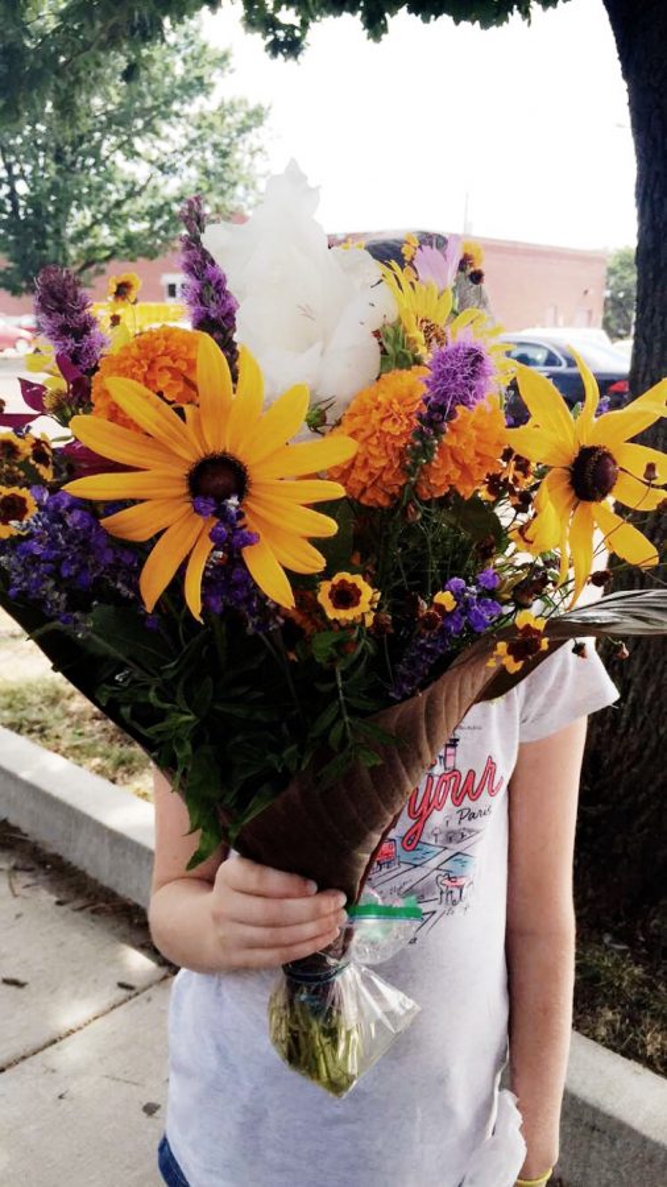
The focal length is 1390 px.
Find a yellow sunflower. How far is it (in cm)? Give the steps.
Pixel: (215, 474)
Edge pixels: (70, 426), (334, 521)
Size in the image = √((334 − 70)² + (521 − 426)²) = 281 px
True size ≈ 12.2 cm
Depth = focal length × true size / size in the image = 1390 × 12.2 / 281 = 60.3 cm
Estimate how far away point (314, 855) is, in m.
0.769
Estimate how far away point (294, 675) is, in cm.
68.8
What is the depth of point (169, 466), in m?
0.606
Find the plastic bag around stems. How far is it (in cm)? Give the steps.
Pixel: (343, 1000)
Edge pixels: (303, 1074), (411, 900)
Size in the image = √((411 − 303)² + (1074 − 900)²) = 205 px
True size ≈ 12.9 cm
Depth = focal length × true size / size in the image = 1390 × 12.9 / 205 = 87.5 cm
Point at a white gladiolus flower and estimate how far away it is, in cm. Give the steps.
Pixel: (303, 296)
Edge pixels: (266, 185), (348, 401)
Size in the image = √((348 − 266)² + (401 − 185)²) = 231 px
True size ≈ 11.1 cm
Depth = focal length × true size / size in the image = 1390 × 11.1 / 231 = 66.8 cm
